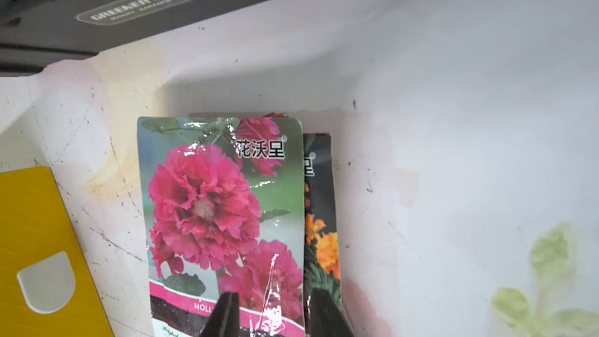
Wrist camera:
how do i move the hand so it points straight at the magenta seed bag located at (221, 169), left/right and up/down
Report lengths in mm.
29 to the left / 3 up
Along the tool's pointing axis, how far past the tip is the magenta seed bag (mm)?
75
